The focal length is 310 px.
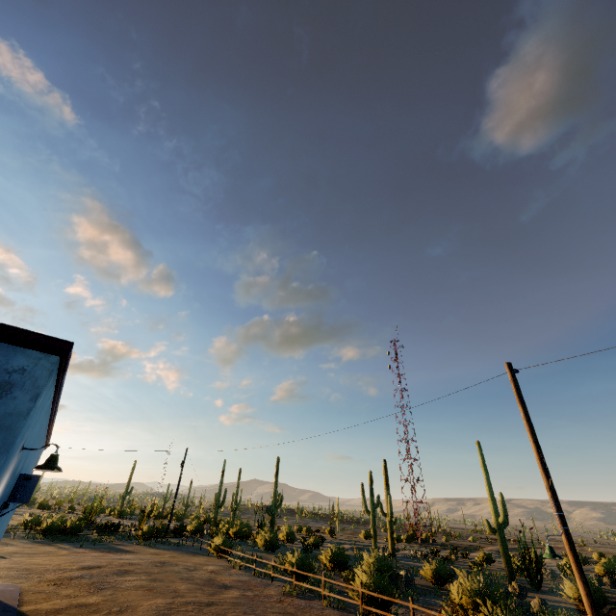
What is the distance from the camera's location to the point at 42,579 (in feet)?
44.4

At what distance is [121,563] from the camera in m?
18.2

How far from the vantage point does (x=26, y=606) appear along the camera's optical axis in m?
10.1

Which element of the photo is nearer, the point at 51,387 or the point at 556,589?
the point at 51,387

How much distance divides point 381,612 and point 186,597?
25.1 ft

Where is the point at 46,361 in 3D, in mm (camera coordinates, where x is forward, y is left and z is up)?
(4855, 4120, -842)

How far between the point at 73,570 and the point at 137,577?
12.7 ft

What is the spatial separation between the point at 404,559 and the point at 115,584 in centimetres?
3310

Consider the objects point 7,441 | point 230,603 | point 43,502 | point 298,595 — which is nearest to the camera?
point 7,441

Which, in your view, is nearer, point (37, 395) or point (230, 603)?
point (37, 395)

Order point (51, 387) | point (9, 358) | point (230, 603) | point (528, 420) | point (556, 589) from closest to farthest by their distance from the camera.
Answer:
point (9, 358) → point (51, 387) → point (528, 420) → point (230, 603) → point (556, 589)

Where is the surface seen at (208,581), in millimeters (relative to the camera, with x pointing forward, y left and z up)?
(15625, 5054, -13892)

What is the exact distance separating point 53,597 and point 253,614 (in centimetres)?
740

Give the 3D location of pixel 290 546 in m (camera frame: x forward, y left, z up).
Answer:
(36.50, 2.11, -28.23)

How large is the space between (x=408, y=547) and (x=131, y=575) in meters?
63.7

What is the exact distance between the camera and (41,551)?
21.1m

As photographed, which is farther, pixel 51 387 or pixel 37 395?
pixel 51 387

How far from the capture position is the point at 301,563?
59.2ft

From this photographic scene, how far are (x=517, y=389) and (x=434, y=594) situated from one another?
55.7 ft

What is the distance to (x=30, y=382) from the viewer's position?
4.63m

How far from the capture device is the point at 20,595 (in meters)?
11.3

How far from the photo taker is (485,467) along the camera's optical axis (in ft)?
92.7

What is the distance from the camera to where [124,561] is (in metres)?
18.9
